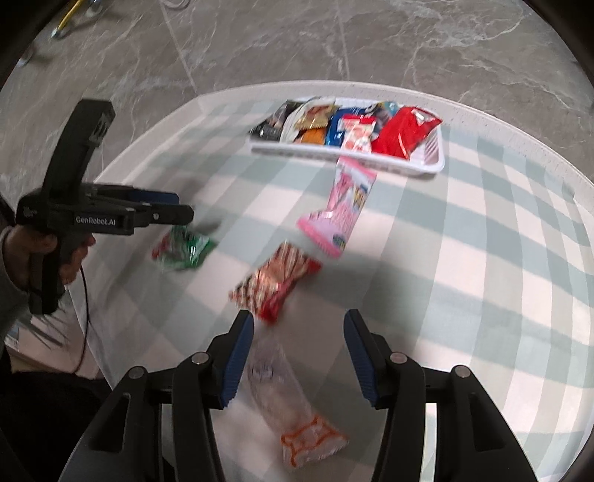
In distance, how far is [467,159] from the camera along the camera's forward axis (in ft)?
0.812

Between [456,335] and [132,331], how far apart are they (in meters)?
0.320

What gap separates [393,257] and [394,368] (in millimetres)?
141

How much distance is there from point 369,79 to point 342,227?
334 millimetres

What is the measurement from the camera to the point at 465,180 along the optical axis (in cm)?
22.7

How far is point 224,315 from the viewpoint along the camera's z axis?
19.3cm

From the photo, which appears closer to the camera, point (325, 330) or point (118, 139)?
point (325, 330)

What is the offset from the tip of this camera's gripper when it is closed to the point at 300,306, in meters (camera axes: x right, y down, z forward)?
(0.000, 0.005, 0.056)

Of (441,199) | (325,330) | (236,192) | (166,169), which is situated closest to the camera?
(325,330)

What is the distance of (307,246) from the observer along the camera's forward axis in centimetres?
21.6

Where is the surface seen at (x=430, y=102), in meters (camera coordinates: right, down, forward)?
(0.227, -0.266, 0.277)

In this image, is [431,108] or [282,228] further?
[431,108]

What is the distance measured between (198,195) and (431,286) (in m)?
0.311

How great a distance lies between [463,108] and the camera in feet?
0.808

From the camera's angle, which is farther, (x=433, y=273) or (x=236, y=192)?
(x=236, y=192)

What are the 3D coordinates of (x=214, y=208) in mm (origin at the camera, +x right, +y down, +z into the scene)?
(-107, -62, 274)

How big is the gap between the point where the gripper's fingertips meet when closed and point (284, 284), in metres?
0.055

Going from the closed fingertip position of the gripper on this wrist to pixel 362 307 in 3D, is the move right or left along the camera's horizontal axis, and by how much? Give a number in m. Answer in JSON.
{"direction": "right", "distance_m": 0.051}

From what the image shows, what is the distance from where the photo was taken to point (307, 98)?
371 mm

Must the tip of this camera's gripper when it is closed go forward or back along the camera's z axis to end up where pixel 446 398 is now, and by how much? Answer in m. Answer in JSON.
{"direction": "back", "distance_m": 0.074}

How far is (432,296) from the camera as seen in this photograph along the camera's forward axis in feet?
0.545

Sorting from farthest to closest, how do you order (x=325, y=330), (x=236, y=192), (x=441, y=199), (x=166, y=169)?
(x=166, y=169) > (x=236, y=192) > (x=441, y=199) > (x=325, y=330)

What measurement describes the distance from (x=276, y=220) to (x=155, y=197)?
13.1 centimetres

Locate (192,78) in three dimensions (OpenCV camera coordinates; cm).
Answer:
(-31.2, -52.8, 46.3)

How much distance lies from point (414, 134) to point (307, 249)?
215 millimetres

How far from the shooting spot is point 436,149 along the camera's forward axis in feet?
0.742

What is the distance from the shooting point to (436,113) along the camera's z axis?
28.5cm
